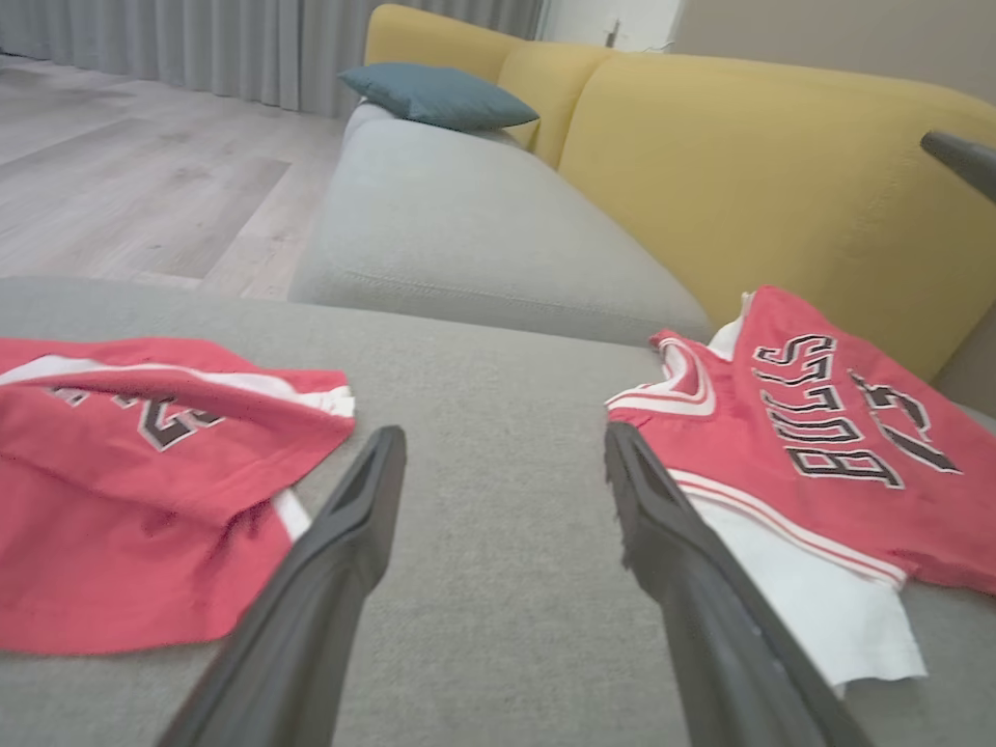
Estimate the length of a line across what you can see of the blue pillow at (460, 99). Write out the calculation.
Real span: about 64.6 cm
Edge pixels: (339, 76), (538, 115)
Span in the image = sqrt((538 - 339)^2 + (115 - 76)^2) = 203 px
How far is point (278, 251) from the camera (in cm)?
133.5
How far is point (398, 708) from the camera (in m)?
0.167
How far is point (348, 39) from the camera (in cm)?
299.1
